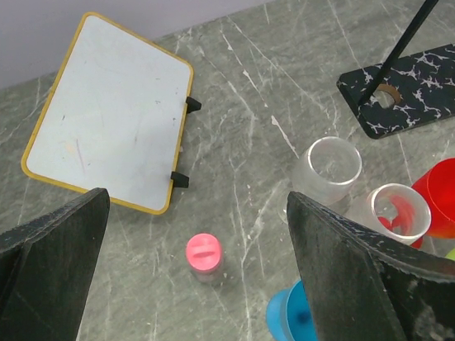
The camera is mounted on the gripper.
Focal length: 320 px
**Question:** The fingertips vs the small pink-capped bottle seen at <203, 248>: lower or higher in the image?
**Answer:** higher

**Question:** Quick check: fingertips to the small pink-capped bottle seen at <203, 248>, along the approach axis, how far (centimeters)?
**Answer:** 7.4

